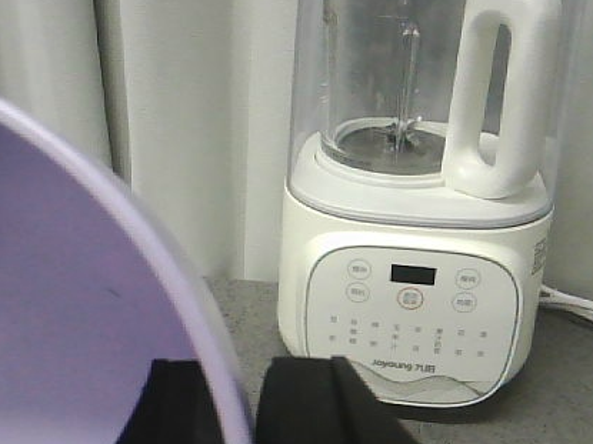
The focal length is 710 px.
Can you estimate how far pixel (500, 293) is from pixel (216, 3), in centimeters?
35.4 cm
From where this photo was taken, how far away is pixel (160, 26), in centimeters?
63.3 cm
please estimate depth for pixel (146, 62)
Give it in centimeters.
64.5 cm
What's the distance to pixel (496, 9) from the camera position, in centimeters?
46.3 cm
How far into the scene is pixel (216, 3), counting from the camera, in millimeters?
639 mm
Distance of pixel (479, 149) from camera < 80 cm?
yes
